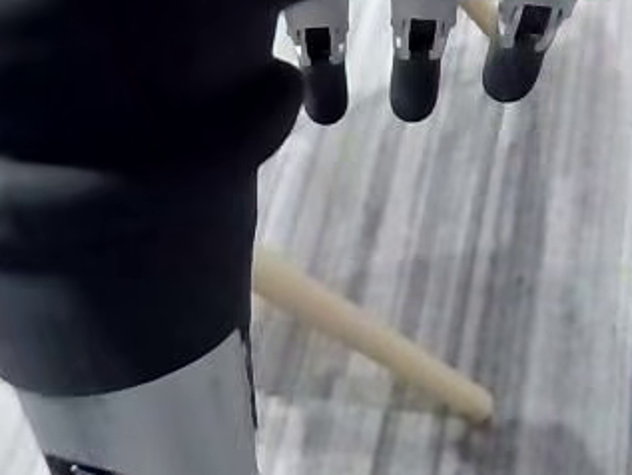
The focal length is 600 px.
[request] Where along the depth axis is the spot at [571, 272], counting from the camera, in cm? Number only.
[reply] 44.5
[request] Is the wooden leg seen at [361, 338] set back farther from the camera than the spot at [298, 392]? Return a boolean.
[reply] False
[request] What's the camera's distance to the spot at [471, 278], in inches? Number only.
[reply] 20.1
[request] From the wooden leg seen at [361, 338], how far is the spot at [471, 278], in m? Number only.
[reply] 0.167
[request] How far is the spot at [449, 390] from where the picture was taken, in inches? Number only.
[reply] 16.8
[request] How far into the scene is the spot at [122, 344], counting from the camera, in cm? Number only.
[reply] 5.2
